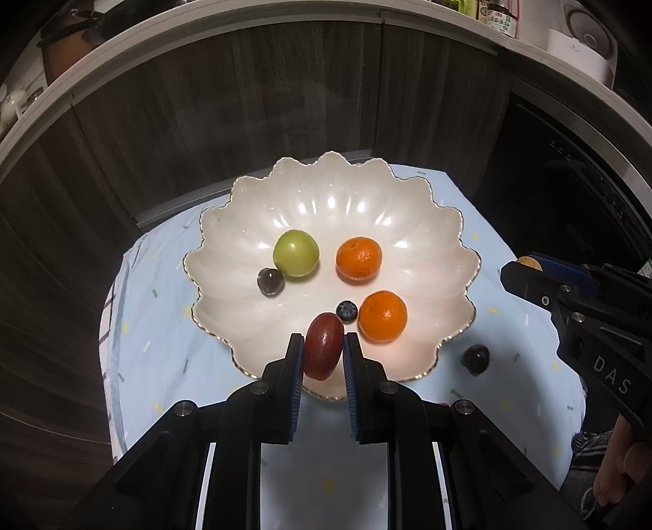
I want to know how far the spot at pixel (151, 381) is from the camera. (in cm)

approx. 20.8 cm

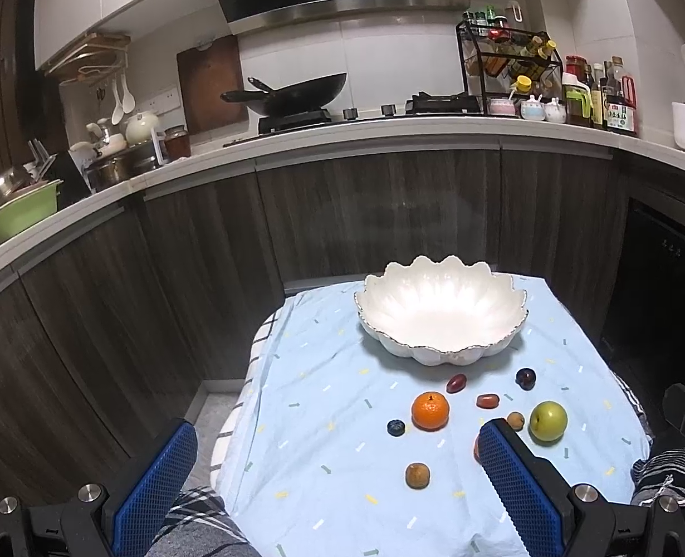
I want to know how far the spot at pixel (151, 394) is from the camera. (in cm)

approx. 82.0 cm

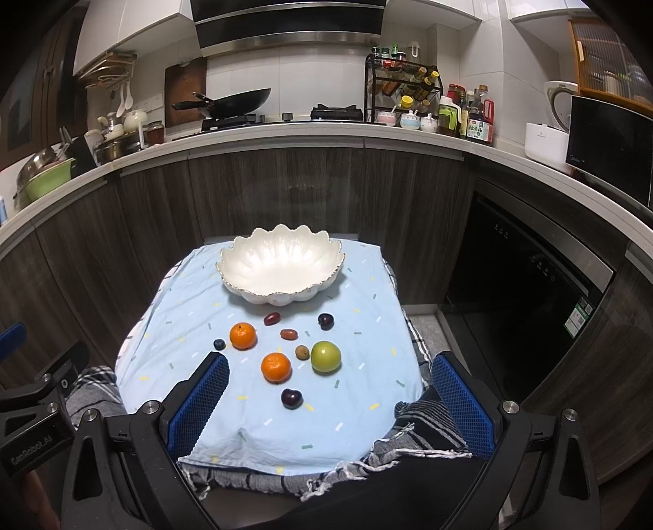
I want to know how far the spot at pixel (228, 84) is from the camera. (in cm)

approx. 93.8 cm

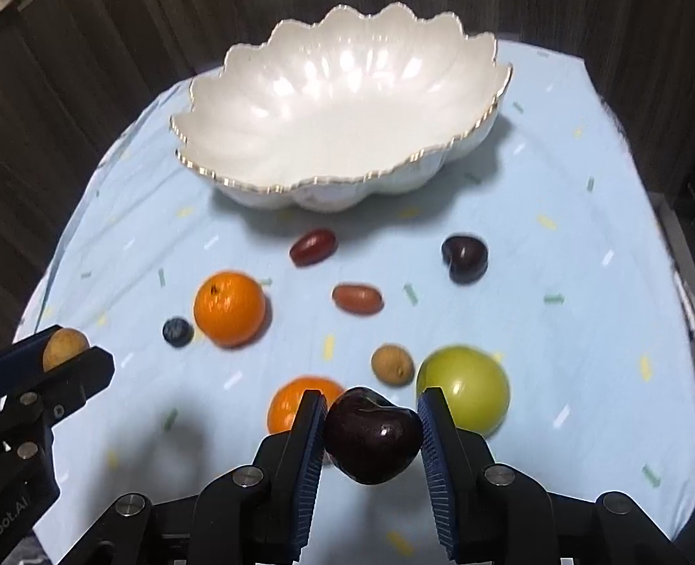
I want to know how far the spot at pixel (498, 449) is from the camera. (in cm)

approx. 18.5 cm

